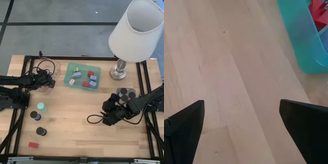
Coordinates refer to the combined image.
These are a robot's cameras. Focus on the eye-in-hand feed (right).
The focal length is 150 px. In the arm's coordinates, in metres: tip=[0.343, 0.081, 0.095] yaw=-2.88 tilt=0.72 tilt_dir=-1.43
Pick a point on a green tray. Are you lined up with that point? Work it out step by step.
Green tray: at (299, 50)
Where the gripper would land, going straight down: (229, 121)
Error right in the image ≈ 0.117 m
Error up in the image ≈ 0.116 m
Image right, in the arm's axes = (cos(yaw), sin(yaw)) = (cos(-2.88), sin(-2.88)) = (-0.966, -0.259)
Image up, in the arm's axes = (-sin(yaw), cos(yaw)) = (0.259, -0.966)
Move = error right × image right + error up × image up = 0.117 × (-0.966, -0.259) + 0.116 × (0.259, -0.966) = (-0.083, -0.142) m
Target = tip + move = (0.343, 0.081) + (-0.083, -0.142) = (0.260, -0.061) m
Length of the move = √((-0.083)² + (-0.142)²) = 0.164 m
Lined up (within 0.02 m)? 0.164 ≥ 0.02, so no
